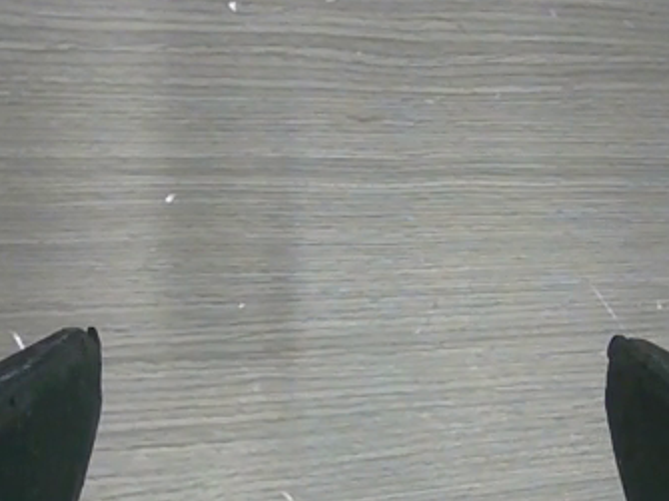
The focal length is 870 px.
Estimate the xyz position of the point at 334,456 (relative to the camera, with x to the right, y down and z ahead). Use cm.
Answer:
(0.0, 7.6, 32.1)

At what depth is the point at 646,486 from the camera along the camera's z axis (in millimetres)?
125

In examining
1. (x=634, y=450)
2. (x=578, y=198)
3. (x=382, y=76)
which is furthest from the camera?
(x=578, y=198)

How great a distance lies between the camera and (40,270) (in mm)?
294

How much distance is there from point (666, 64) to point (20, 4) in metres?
0.252

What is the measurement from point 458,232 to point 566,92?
0.241 ft

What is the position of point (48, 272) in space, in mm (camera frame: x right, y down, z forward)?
(-96, 7, 295)

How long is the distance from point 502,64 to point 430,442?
5.89 inches

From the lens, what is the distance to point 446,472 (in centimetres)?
33.2

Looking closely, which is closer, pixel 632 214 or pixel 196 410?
pixel 196 410

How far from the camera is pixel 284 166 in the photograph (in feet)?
1.033

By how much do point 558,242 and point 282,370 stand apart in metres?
0.121

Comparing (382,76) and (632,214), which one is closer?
(382,76)

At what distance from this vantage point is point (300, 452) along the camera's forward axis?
31.7 centimetres

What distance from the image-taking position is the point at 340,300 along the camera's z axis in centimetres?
32.1

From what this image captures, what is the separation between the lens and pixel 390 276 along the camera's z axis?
1.068ft

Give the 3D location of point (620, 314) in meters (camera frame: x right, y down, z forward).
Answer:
(0.118, 0.026, 0.350)

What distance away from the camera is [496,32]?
1.103ft

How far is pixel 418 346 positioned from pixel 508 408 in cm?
4.6

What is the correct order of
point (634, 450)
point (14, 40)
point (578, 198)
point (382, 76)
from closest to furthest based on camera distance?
point (634, 450)
point (14, 40)
point (382, 76)
point (578, 198)

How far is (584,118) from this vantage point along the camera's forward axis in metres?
0.346

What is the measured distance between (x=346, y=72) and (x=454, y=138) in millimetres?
49

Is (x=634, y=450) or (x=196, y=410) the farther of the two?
(x=196, y=410)
